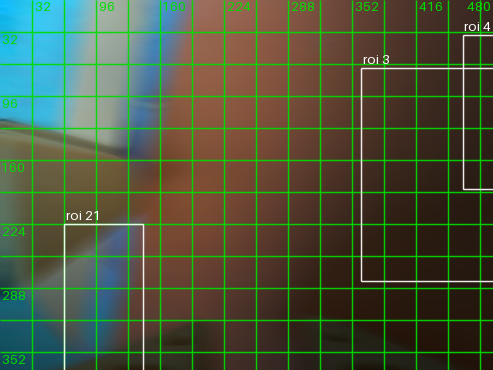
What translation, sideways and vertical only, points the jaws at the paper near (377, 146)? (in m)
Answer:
right: 0.023 metres, then up: 0.042 metres
